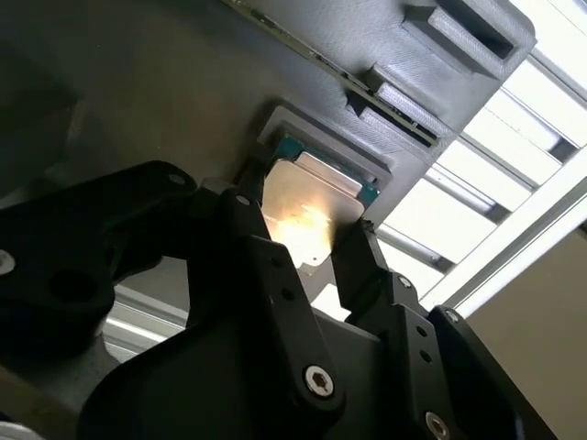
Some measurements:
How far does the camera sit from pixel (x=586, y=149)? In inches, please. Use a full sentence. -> Measured from the camera, pixel (x=586, y=149) is 6.7in away.
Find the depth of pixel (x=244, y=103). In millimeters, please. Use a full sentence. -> From the lens, pixel (x=244, y=103) is about 149mm away.
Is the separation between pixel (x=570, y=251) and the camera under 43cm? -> yes
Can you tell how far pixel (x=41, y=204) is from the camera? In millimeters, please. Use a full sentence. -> From where the picture was taken, pixel (x=41, y=204) is about 74mm away.
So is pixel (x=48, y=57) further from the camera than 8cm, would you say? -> yes
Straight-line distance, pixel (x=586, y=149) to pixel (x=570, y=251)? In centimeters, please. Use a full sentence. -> The distance of pixel (x=586, y=149) from pixel (x=570, y=251) is about 12.1cm.
